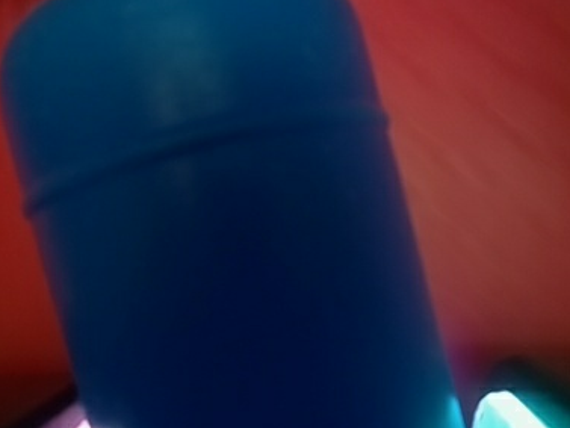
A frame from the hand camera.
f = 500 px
Query: Would you say the spot at [486, 58] lies more than 20 centimetres from where the camera is? (Y/N)
Result: N
Query: How far is the spot at [520, 124] from me, looking through this camera? A rough figure will do. Spell it out.
Result: ten centimetres
Query: From the camera, how far is the spot at [483, 21]? A rough figure will do. Spell it out.
Result: ten centimetres
Query: Quick one: depth of the spot at [480, 179]? A rough figure will do. Spell it out.
Result: ten centimetres
